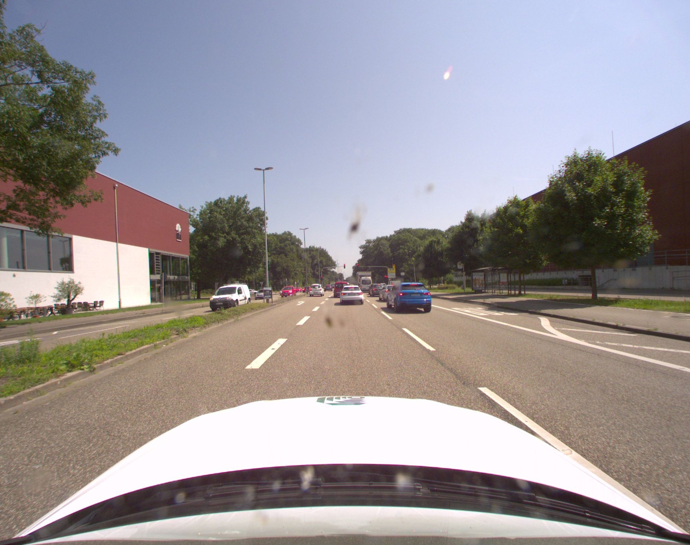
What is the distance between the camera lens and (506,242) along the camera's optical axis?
2429 cm

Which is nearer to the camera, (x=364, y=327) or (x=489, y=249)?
(x=364, y=327)

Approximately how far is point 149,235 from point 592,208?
147ft

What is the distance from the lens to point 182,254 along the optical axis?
4626cm

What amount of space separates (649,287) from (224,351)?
3157 centimetres

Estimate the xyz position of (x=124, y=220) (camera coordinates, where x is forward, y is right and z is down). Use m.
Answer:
(34.20, -25.89, -6.02)

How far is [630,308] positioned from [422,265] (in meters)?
34.7

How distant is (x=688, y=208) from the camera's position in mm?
22749

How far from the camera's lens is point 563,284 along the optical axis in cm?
3103

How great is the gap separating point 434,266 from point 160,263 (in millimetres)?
39776

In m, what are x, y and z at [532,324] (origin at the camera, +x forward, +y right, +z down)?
(10.82, 6.75, 1.86)

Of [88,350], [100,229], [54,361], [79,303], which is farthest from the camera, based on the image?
[100,229]

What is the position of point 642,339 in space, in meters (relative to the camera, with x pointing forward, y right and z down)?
(7.80, 7.65, 1.73)

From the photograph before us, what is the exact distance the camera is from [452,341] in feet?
25.5

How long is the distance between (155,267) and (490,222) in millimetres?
40671

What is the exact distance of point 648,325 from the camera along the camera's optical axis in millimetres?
9190

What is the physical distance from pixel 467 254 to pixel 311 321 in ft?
75.7

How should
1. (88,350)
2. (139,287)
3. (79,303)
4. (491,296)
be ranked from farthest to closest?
(139,287)
(79,303)
(491,296)
(88,350)

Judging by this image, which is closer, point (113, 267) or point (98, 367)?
point (98, 367)

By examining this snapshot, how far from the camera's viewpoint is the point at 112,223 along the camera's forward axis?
32.4 metres

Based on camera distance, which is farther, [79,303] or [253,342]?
[79,303]

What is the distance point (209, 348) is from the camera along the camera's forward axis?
7165 millimetres

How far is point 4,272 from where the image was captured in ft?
70.5
